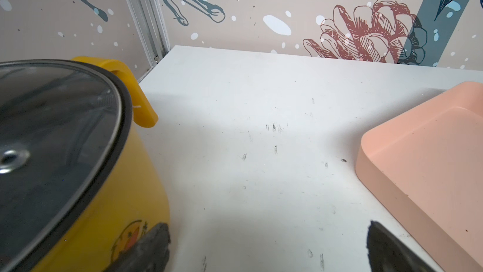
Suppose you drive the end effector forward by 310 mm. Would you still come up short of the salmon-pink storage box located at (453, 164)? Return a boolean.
False

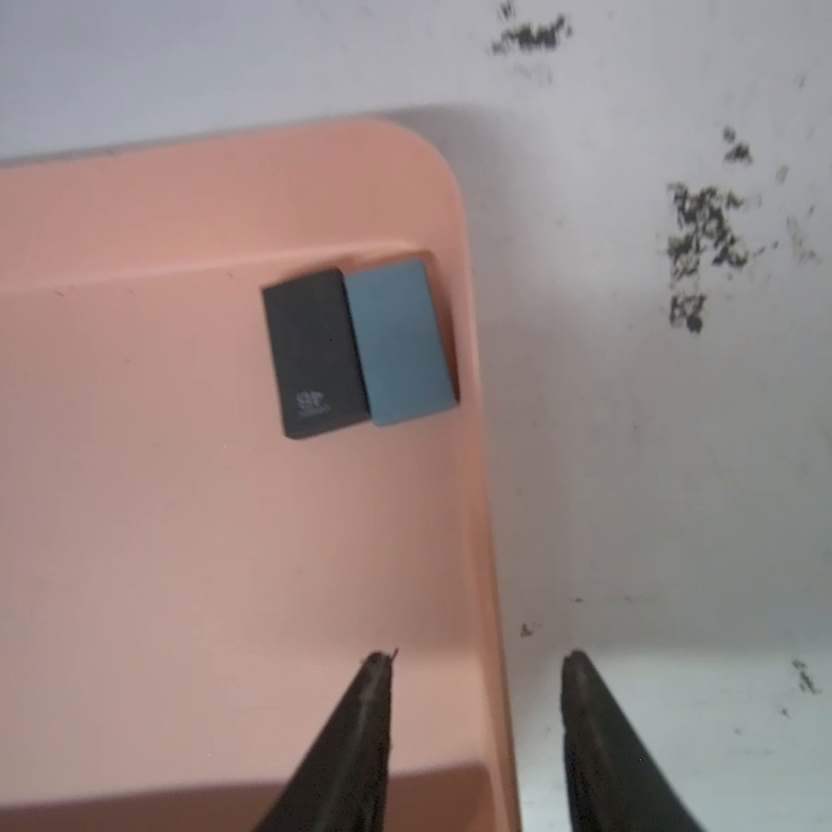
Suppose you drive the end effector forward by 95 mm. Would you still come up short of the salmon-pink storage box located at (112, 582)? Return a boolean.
False

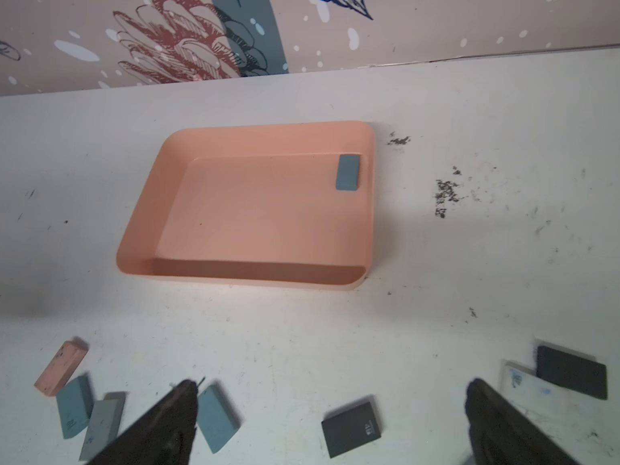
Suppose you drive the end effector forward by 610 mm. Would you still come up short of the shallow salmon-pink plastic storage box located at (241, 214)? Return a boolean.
False

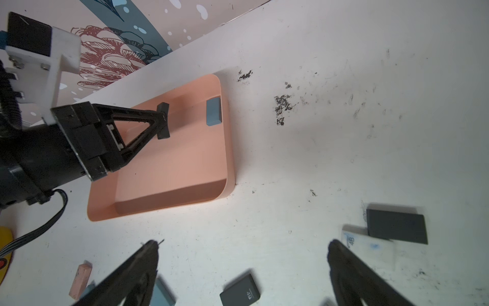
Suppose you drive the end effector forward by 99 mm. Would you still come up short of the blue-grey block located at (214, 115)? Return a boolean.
True

